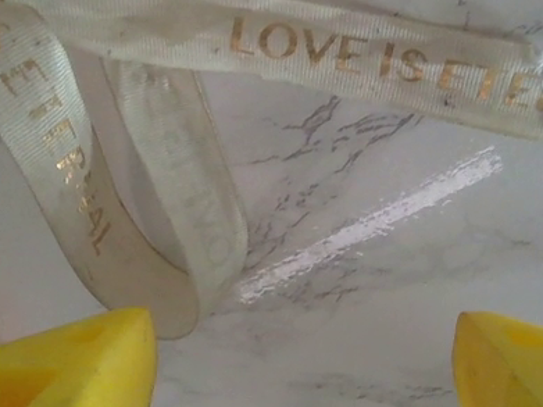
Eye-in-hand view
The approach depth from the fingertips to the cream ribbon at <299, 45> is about 6.7 centimetres.
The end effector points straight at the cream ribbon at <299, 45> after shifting 0.2 centimetres to the left and 3.2 centimetres up.
